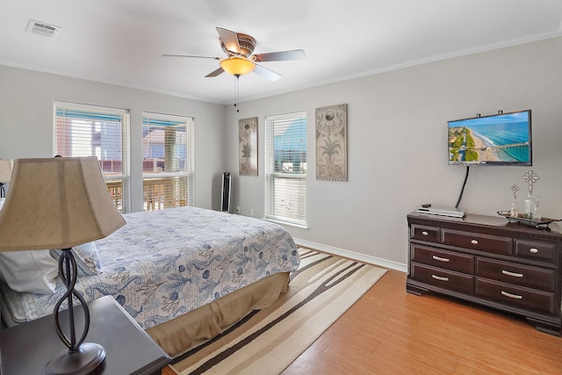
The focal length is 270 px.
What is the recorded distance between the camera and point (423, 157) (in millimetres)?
3268

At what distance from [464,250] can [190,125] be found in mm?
4577

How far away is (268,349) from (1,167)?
2.92 metres

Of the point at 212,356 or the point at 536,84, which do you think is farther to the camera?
the point at 536,84

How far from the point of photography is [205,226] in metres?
2.81

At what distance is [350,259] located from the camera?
388cm

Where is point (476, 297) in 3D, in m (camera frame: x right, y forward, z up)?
(1.80, 2.53, -1.01)

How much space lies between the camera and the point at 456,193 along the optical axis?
10.1 feet

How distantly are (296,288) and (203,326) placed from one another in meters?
1.17

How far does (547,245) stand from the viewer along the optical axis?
2.20m

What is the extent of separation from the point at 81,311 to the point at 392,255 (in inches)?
131

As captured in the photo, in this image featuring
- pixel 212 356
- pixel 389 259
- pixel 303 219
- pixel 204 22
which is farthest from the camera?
pixel 303 219

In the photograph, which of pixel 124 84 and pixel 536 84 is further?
pixel 124 84

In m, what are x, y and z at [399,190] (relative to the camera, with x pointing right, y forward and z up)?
(1.50, 3.46, -0.03)

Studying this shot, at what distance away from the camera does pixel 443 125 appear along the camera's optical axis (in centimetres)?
312

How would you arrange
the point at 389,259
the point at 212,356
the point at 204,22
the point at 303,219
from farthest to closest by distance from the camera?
the point at 303,219 > the point at 389,259 > the point at 204,22 > the point at 212,356

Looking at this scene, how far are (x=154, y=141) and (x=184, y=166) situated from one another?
69 cm

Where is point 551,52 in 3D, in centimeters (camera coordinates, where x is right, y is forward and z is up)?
(251, 255, 126)

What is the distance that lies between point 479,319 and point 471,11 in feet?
8.48

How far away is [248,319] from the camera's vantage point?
95.0 inches

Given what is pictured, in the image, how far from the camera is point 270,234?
2.71m

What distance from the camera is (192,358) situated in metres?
1.93

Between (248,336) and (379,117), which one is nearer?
(248,336)
